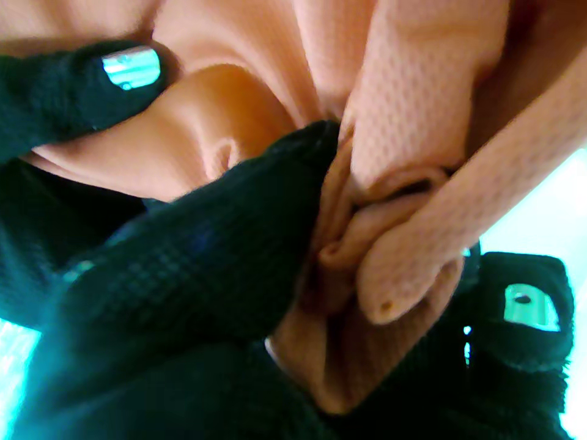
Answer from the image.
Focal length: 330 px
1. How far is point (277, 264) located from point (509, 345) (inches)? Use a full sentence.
Going straight from point (277, 264) to point (509, 345) covers 2.1 inches.
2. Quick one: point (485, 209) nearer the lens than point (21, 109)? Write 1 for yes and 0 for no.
1
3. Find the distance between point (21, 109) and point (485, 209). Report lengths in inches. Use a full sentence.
Measured point to point, point (21, 109) and point (485, 209) are 5.2 inches apart.
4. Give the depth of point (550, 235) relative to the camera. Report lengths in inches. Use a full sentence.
In this image, the depth of point (550, 235) is roughly 8.5 inches.
